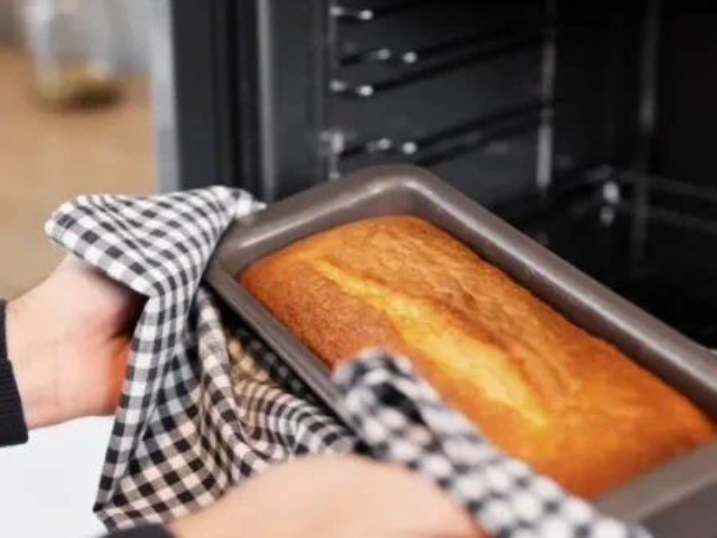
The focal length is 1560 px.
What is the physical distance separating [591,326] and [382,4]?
451 millimetres

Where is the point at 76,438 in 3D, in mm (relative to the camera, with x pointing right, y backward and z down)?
(-223, -1238, 134)

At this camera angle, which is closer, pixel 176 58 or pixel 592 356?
pixel 592 356

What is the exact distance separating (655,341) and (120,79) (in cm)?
130

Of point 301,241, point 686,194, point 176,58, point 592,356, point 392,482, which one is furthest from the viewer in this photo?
point 686,194

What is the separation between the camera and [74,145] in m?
1.71

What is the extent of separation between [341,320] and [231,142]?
1.00ft

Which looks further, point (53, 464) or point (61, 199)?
point (61, 199)

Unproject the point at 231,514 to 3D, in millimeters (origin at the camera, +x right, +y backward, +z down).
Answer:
(-56, -681, 107)

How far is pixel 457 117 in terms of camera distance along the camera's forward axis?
1.25 meters

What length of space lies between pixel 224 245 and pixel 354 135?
0.29 metres

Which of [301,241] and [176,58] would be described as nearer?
[301,241]

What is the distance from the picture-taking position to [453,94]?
1.25 meters

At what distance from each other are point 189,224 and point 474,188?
42 cm

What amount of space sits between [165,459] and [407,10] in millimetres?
469

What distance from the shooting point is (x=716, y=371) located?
2.46ft

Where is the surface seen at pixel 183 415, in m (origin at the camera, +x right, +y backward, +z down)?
(-0.10, -0.88, 0.08)

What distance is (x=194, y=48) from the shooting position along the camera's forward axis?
43.4 inches

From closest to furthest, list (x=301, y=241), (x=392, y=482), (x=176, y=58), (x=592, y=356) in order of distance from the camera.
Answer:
1. (x=392, y=482)
2. (x=592, y=356)
3. (x=301, y=241)
4. (x=176, y=58)

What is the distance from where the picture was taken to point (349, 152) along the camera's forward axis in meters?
1.17

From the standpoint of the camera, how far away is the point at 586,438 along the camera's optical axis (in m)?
0.75

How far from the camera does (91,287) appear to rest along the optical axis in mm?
945

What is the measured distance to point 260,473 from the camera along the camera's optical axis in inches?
29.8
